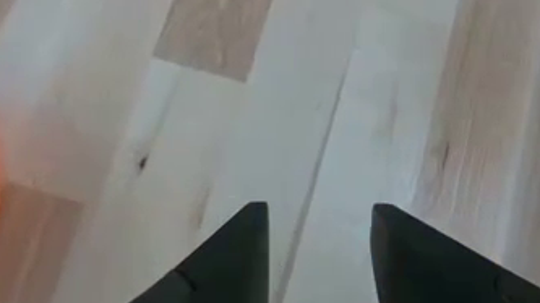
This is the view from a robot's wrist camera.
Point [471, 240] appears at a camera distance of 23 cm.
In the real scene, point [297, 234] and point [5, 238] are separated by 13 cm, point to point.
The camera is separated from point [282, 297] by 23 cm.
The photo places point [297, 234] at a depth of 23 cm.
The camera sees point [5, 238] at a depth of 23 cm.
